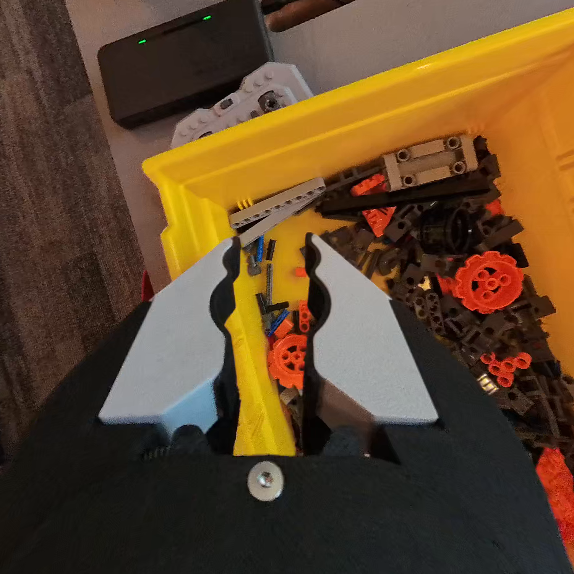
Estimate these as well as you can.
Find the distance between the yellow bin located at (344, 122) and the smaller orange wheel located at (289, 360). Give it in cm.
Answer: Approximately 15.0 cm.
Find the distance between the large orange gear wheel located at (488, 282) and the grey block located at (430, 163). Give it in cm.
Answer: Approximately 8.5 cm.
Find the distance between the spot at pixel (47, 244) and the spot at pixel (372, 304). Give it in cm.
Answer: Approximately 126.5 cm.
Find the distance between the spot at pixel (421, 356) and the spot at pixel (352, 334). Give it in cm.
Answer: Approximately 1.7 cm.
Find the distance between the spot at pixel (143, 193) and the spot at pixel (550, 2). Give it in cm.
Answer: Approximately 32.2 cm.
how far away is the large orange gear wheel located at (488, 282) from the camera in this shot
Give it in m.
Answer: Its depth is about 0.203 m.
